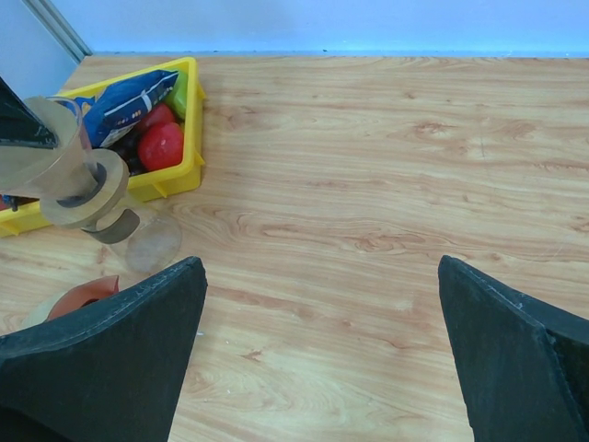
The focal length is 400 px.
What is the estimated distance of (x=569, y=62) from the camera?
1.754ft

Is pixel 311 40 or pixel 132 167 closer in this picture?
pixel 132 167

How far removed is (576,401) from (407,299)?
1.243 ft

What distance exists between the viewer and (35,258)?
61.0cm

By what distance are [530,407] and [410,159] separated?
1.548 feet

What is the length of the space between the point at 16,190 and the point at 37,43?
2.102 feet

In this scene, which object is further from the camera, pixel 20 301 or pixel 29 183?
pixel 20 301

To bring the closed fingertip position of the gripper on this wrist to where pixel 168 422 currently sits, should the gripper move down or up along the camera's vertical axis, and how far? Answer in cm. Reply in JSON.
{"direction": "down", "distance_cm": 4.2}

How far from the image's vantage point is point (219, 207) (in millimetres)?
567

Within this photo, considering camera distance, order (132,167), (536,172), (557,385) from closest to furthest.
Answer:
(557,385) → (536,172) → (132,167)

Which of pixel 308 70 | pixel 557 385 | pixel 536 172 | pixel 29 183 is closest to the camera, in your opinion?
pixel 557 385

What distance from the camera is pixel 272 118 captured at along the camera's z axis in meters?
0.63

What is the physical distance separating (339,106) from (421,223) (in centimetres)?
24.1

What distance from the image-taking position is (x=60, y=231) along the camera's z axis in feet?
2.05

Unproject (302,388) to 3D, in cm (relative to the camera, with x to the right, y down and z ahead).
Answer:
(0.9, 17.6, 41.5)

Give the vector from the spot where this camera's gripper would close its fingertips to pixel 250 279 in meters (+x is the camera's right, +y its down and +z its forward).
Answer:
(-0.058, 0.055, 0.348)

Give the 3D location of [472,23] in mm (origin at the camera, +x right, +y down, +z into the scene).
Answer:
(268, -297, 570)

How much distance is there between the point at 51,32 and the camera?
0.85 meters

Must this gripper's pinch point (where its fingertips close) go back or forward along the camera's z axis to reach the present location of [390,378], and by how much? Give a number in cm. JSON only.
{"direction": "forward", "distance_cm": 24.6}

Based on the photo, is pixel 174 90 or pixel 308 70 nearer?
pixel 174 90

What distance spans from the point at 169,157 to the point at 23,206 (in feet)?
0.71

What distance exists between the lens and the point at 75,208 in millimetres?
424

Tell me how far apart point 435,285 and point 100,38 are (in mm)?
841

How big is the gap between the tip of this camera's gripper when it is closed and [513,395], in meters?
0.08

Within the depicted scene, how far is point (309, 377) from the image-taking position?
41.9 centimetres

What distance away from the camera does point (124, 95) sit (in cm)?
52.6

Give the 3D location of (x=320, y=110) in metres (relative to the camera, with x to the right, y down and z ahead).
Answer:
(0.042, -0.171, 0.611)
